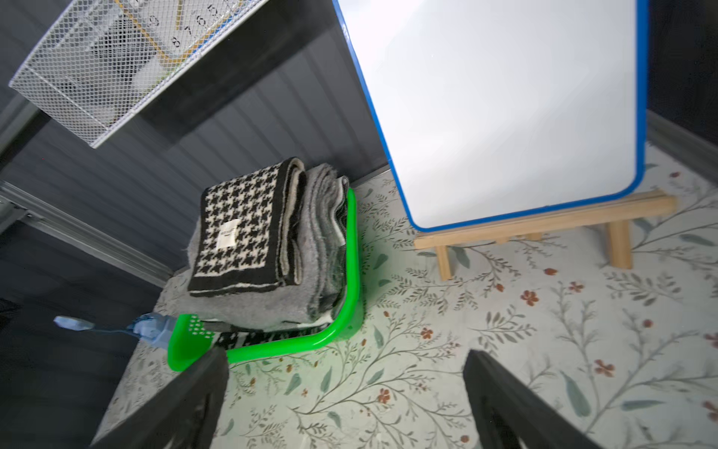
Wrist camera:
which of point column 109, row 207 and point column 543, row 78 does the camera see from farther away
Options: point column 543, row 78 | point column 109, row 207
point column 109, row 207
what is distance of point column 554, row 154 to the camera
Options: 0.130 metres | 0.226 metres
0.226 metres
what's the real distance point column 77, row 58 to point column 533, row 379
Options: 0.648 metres | 1.413 metres
0.648 metres
Could you estimate how far point column 77, row 58 is from the camera?
Options: 0.321 metres | 0.219 metres
0.321 metres
